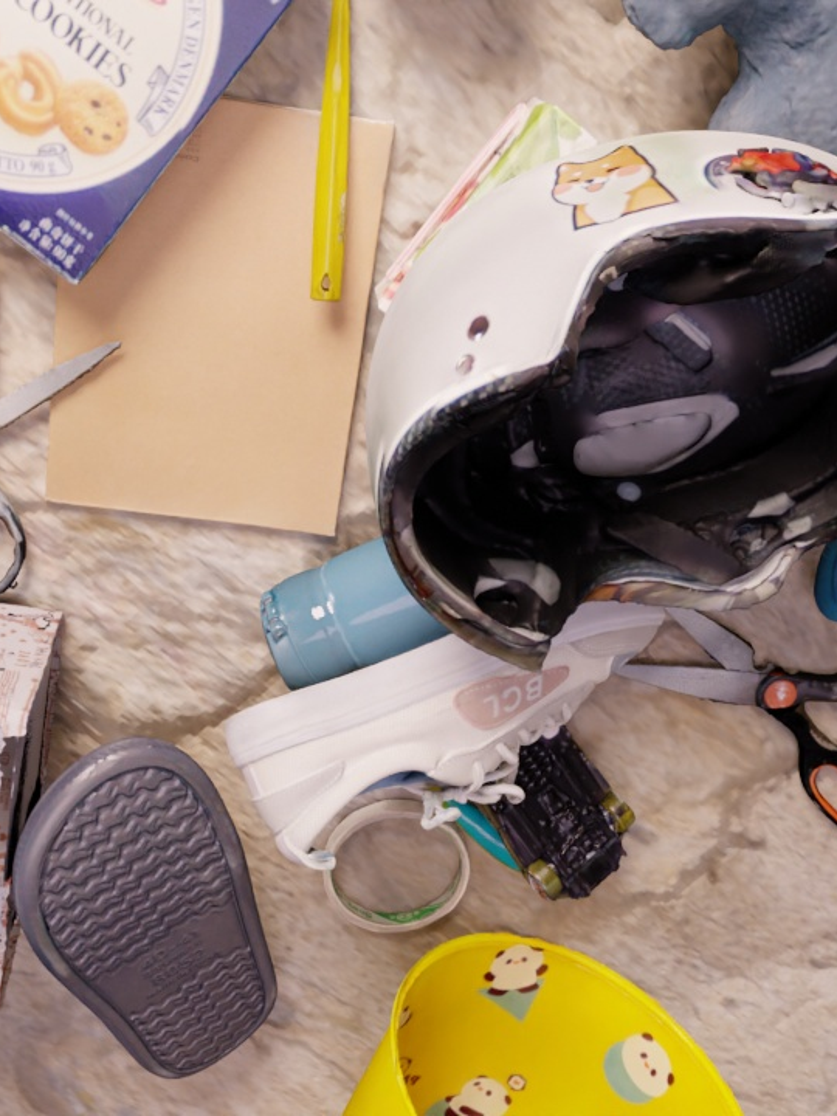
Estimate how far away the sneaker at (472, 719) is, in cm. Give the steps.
Edge pixels: (242, 772), (667, 616)
Physical size across the line of sight ≈ 22.5 cm
Size in the image = √((667 - 242)² + (772 - 616)²) = 453 px
Focal length ≈ 1420 px
Depth = focal length · physical size / size in the image = 1420 · 22.5 / 453 = 70.5 cm
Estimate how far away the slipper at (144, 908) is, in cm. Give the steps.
Edge pixels: (73, 765), (219, 1061)
Physical size across the line of sight ≈ 17.4 cm
Size in the image = √((219 - 73)² + (1061 - 765)²) = 330 px
Depth = focal length · physical size / size in the image = 1420 · 17.4 / 330 = 74.9 cm
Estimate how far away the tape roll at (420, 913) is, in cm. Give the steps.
Edge pixels: (322, 874), (470, 874)
Physical size across the line of sight ≈ 8.7 cm
Size in the image = 470 - 322 = 148 px
Depth = focal length · physical size / size in the image = 1420 · 8.7 / 148 = 83.5 cm
